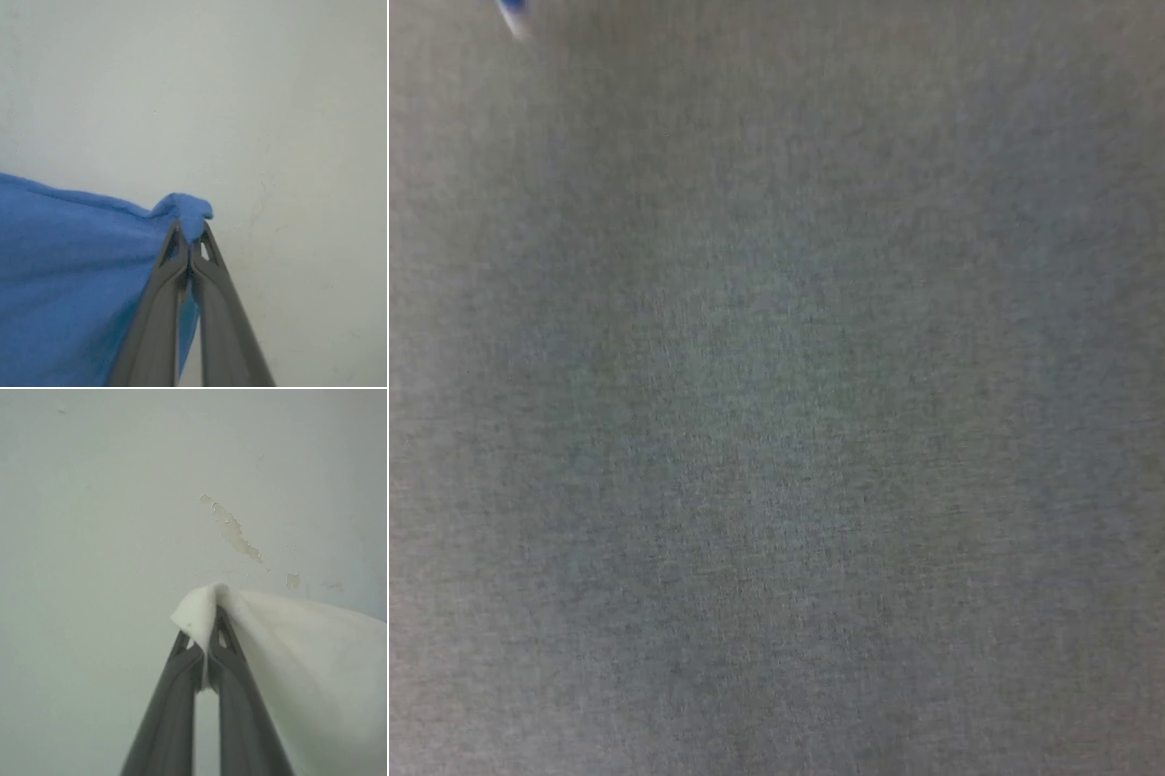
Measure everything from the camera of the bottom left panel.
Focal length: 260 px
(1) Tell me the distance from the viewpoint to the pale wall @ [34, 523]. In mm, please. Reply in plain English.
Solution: In camera coordinates, the pale wall @ [34, 523] has a depth of 233 mm.
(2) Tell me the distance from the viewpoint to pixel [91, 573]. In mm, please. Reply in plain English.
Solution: In camera coordinates, pixel [91, 573] has a depth of 243 mm.
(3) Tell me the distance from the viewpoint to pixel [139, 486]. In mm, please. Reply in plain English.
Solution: In camera coordinates, pixel [139, 486] has a depth of 248 mm.
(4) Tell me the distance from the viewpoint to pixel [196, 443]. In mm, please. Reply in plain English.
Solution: In camera coordinates, pixel [196, 443] has a depth of 255 mm.
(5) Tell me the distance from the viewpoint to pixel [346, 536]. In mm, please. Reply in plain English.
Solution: In camera coordinates, pixel [346, 536] has a depth of 279 mm.
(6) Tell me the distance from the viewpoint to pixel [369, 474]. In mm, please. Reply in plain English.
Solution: In camera coordinates, pixel [369, 474] has a depth of 279 mm.
